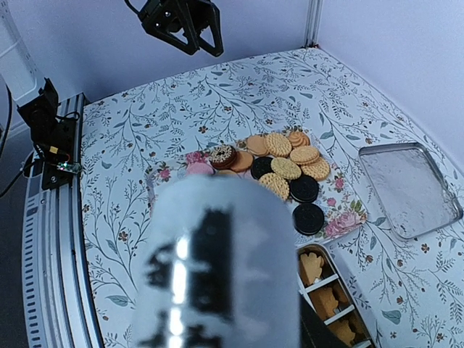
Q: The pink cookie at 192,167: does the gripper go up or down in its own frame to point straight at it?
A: Down
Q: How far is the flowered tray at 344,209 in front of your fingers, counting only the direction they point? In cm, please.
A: 22.2 centimetres
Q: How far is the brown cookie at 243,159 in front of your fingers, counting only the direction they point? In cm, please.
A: 30.0 centimetres
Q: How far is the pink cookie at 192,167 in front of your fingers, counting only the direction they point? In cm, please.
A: 29.3 centimetres
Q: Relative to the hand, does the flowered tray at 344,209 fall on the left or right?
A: Right
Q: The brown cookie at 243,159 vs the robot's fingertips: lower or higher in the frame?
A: Higher
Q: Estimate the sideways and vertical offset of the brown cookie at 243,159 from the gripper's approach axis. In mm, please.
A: Right 18 millimetres, down 61 millimetres
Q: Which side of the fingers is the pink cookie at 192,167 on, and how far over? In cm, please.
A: Left 6.4 centimetres
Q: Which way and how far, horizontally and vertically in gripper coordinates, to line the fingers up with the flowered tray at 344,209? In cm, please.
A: Right 16.5 centimetres, down 10.8 centimetres
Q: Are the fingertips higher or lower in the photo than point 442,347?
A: Higher
